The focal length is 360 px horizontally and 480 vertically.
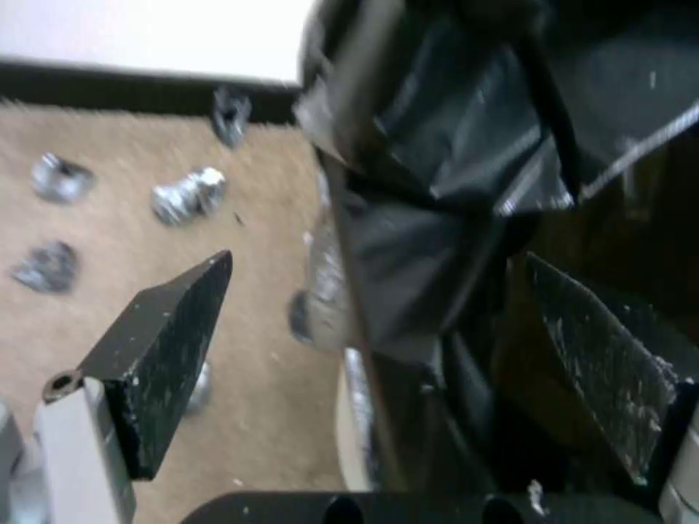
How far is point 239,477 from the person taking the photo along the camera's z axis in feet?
1.163

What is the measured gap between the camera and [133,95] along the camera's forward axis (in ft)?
1.662

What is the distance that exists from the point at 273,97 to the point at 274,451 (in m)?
0.377

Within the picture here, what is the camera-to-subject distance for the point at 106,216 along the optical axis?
1.460 feet

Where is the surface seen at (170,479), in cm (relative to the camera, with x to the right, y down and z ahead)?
(-17.6, 15.8, 34.5)

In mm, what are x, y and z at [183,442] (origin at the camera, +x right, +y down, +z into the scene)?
(-169, 136, 358)

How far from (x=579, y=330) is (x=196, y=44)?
1.717 ft

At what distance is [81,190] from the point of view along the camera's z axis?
45.3 cm

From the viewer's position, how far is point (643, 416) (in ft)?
0.250

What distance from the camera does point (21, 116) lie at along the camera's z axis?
488mm

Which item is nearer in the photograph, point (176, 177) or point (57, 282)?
point (57, 282)

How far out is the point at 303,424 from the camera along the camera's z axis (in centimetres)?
38.6

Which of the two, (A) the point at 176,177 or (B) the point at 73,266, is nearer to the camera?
(B) the point at 73,266

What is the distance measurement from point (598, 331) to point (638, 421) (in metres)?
0.018

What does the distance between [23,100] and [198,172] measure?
10.14 inches

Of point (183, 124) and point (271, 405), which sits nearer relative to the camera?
point (271, 405)

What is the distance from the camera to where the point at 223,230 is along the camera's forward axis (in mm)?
467
